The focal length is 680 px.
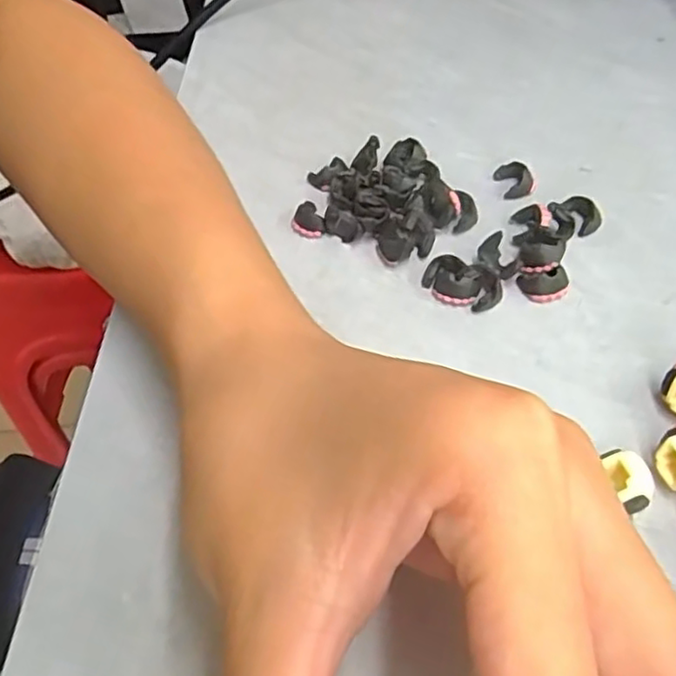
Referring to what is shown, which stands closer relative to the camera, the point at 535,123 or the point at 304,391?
the point at 304,391

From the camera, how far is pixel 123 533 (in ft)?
0.618

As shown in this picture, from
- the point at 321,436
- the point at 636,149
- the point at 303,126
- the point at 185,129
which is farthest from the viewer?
the point at 303,126

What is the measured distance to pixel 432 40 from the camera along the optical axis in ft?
1.075

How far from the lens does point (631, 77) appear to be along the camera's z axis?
290mm

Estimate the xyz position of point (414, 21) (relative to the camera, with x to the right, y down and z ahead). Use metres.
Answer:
(0.039, -0.162, 0.341)

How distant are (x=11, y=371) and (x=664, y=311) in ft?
2.390

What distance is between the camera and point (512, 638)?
96mm

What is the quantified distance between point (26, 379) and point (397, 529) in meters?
0.759

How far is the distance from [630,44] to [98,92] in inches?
9.34

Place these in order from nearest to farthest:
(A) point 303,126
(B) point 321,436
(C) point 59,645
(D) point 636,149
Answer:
(B) point 321,436
(C) point 59,645
(D) point 636,149
(A) point 303,126

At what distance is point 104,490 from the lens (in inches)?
7.75

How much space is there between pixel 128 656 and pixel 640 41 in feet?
1.060

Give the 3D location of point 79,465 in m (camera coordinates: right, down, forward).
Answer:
(-0.074, 0.036, 0.201)

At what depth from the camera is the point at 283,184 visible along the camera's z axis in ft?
0.895

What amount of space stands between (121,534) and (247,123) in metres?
0.184

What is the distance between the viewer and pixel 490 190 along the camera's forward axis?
25.8 cm

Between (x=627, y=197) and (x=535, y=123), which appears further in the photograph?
(x=535, y=123)

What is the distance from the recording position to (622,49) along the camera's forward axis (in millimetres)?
306

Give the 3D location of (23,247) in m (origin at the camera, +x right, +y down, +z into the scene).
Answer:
(-0.286, -0.083, 0.638)

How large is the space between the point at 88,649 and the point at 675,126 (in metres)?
0.272

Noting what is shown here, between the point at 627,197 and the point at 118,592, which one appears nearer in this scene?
the point at 118,592

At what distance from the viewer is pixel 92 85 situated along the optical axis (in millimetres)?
235
